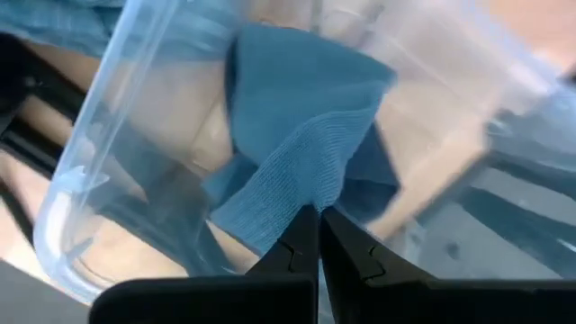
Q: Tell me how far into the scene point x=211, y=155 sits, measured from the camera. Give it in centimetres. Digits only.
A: 27.3
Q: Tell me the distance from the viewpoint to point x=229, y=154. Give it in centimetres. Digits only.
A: 27.1
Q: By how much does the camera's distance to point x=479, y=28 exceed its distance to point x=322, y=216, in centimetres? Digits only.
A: 15.7
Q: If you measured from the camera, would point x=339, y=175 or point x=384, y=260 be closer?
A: point x=384, y=260
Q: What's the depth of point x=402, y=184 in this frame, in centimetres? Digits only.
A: 29.8
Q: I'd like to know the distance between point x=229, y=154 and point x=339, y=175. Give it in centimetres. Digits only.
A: 16.5
